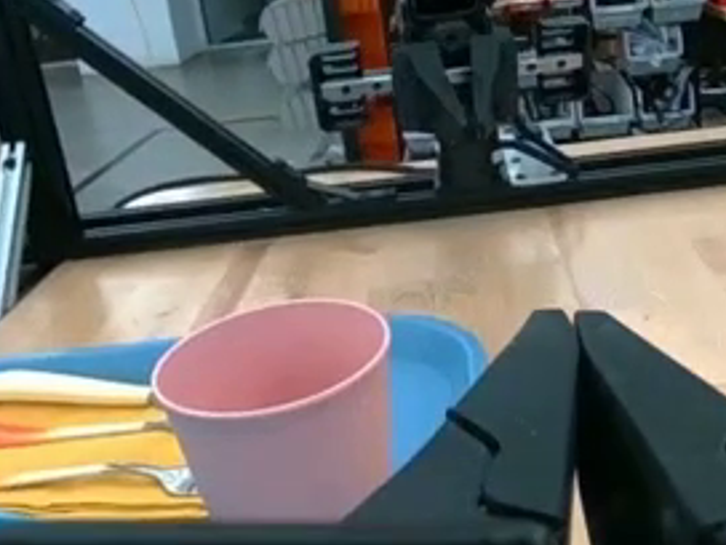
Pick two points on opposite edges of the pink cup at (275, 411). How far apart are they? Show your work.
Physical size ~ 6.7 cm
Edge pixels: (170, 414), (388, 408)
Size in the image = sqrt((388 - 170)**2 + (414 - 408)**2) = 218 px
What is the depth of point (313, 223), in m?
0.703
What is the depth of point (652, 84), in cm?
212.1
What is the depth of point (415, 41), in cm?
53.1
